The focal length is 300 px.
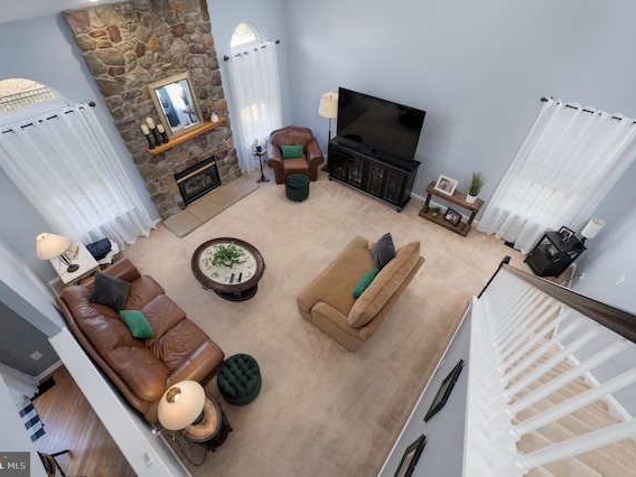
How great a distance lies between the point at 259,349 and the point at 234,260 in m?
1.19

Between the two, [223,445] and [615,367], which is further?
[223,445]

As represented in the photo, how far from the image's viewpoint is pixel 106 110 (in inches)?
155

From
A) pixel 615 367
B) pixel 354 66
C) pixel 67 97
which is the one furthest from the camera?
pixel 354 66

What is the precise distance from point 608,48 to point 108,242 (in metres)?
6.46

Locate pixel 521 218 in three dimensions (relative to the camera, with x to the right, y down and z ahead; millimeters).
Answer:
(3047, -296, 4647)

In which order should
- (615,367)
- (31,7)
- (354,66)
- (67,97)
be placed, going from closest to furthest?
(615,367)
(31,7)
(67,97)
(354,66)

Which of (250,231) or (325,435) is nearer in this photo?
(325,435)

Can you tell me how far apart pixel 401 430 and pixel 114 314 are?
10.7 ft

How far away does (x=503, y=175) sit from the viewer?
179 inches

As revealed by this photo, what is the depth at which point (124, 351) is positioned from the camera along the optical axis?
2.89 meters

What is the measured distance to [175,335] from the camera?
3.36 m

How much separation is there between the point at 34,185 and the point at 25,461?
3719 millimetres

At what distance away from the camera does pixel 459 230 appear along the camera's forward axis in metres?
5.03

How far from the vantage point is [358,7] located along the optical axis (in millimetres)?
4503

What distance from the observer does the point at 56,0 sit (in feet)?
10.1

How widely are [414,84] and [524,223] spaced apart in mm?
2663

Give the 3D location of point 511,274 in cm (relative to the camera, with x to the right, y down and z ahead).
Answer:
(156, 29, 251)

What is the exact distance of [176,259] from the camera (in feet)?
15.3

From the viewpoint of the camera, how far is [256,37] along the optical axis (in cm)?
530

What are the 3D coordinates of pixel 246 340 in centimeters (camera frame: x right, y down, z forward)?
(-88, 126, 373)

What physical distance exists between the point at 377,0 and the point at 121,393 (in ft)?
18.6
